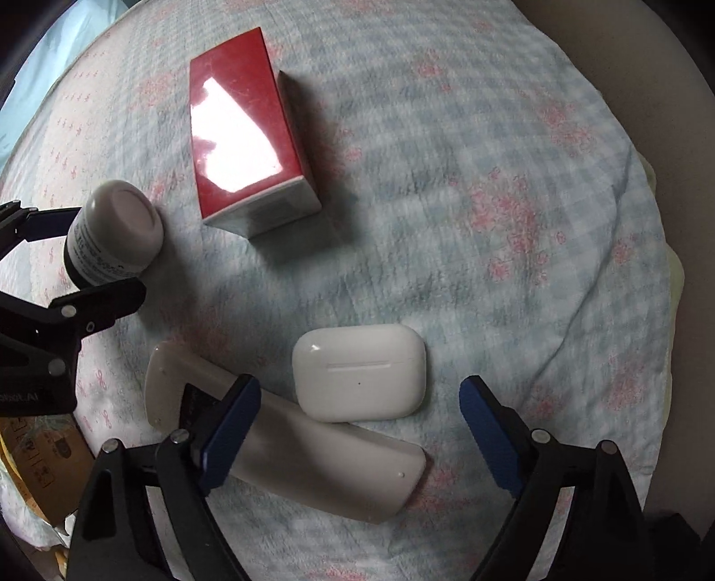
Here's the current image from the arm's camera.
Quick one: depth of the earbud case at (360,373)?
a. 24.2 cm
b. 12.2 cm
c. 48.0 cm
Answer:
b
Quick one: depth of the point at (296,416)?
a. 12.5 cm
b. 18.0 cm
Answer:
a
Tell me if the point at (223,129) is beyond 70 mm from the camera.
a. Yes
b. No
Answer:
a
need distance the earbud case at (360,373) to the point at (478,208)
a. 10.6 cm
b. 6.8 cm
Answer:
a
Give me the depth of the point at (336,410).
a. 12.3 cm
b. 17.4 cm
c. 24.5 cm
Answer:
a
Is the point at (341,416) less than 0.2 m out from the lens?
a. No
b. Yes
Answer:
b
